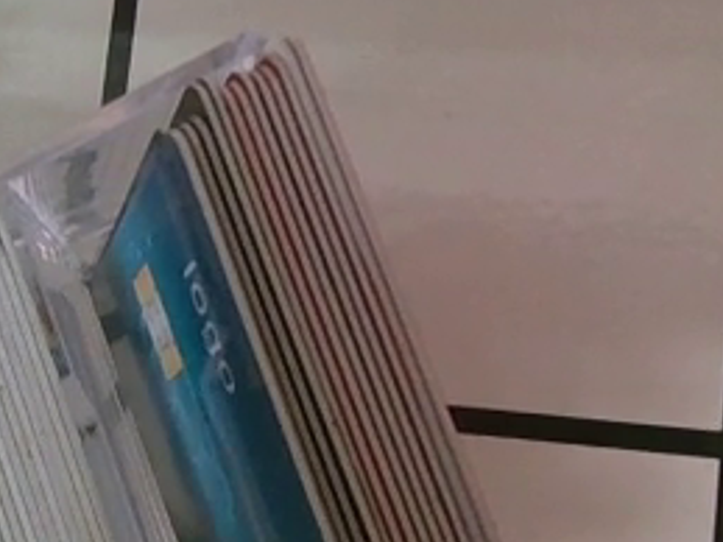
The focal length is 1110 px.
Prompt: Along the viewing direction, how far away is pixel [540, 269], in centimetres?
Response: Close to 16.2 cm.

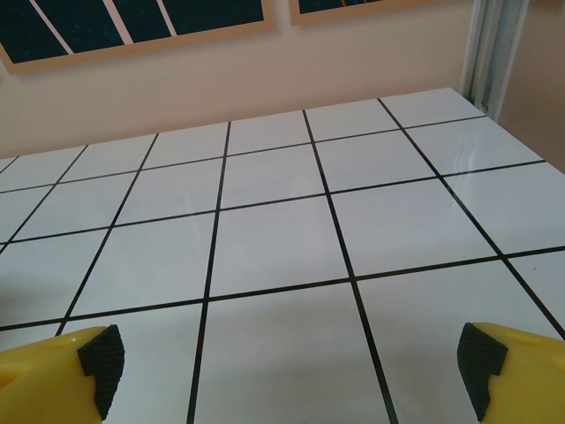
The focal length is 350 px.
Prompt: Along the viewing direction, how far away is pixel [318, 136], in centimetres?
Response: Close to 40.1 cm.

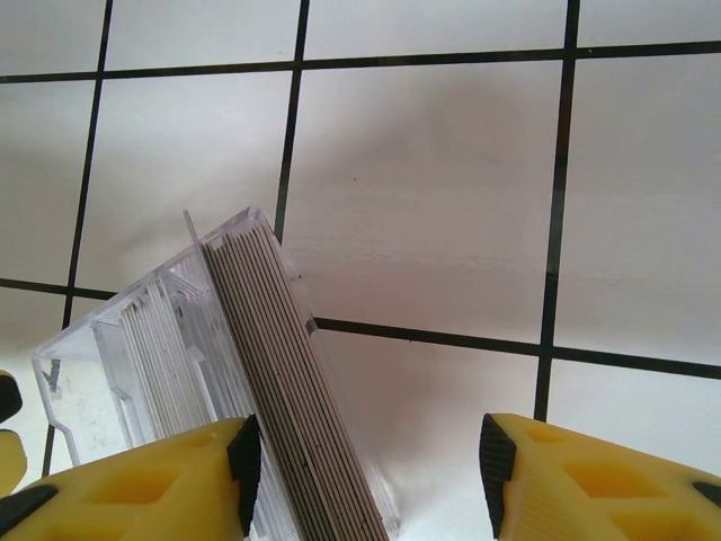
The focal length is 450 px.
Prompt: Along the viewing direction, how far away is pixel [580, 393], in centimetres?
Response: Close to 14.1 cm.

